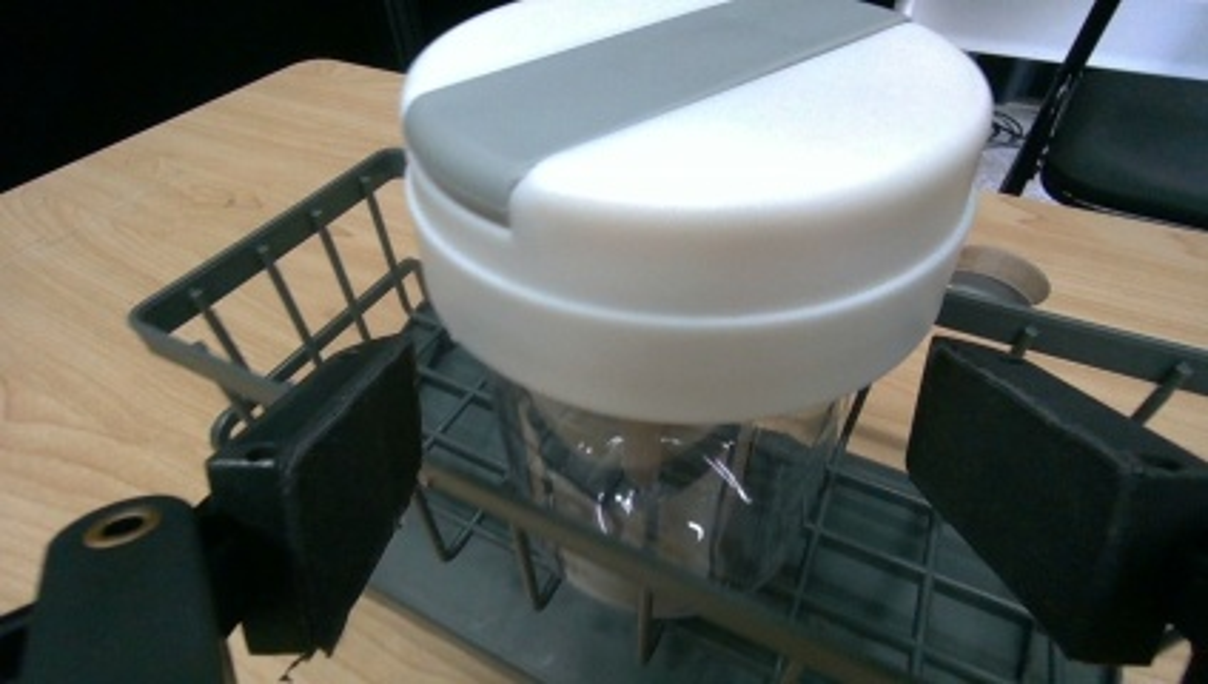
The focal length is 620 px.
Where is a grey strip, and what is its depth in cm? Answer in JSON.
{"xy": [488, 123], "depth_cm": 7.5}
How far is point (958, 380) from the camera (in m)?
0.082
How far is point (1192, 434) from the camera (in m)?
0.232
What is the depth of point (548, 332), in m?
0.074
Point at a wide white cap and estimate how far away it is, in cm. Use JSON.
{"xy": [693, 277], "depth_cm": 6.5}
